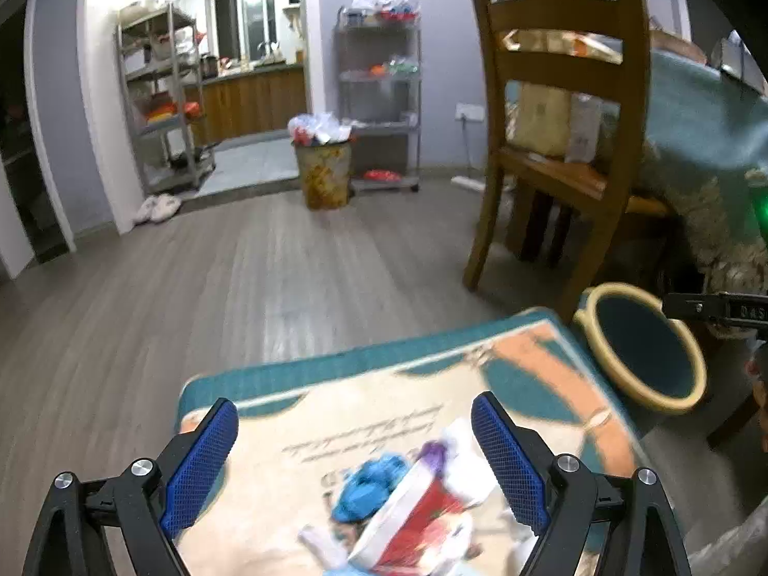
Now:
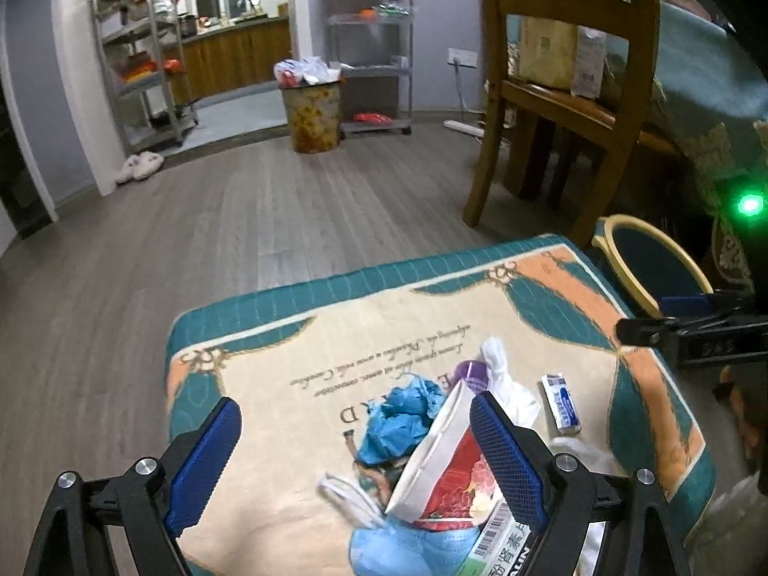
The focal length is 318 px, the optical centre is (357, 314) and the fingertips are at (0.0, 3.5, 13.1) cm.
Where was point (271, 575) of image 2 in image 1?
out of view
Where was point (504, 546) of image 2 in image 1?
out of view
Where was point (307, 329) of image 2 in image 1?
[299, 404]
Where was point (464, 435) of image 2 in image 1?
[416, 505]
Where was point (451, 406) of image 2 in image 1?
[408, 481]
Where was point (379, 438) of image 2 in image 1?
[350, 501]
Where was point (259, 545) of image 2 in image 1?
out of view
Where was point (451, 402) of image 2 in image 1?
[408, 478]
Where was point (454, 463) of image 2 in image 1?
[406, 526]
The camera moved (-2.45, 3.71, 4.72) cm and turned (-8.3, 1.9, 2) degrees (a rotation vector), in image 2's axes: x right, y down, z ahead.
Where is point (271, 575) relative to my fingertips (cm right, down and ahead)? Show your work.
Match in image 1: out of view, so can't triangulate
Estimated depth: about 15.5 cm
Right of the camera: about -5.8 cm
Down from the camera: about 17.7 cm
From the fingertips = (right, down, depth) - fingertips = (-5.8, 17.7, 15.5) - (0.0, 3.5, 13.1) = (-5.8, 14.2, 2.4) cm
Would the fingertips close on that exact spot? no
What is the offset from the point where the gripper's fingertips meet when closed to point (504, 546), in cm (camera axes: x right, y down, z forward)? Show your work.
Match in image 1: out of view, so can't triangulate
Estimated depth: about 12.9 cm
Right of the camera: about 8.3 cm
Down from the camera: about 13.1 cm
From the fingertips = (right, down, depth) - fingertips = (8.3, 13.1, 12.9) - (0.0, 3.5, 13.1) = (8.3, 9.6, -0.2) cm
Would the fingertips close on that exact spot? no
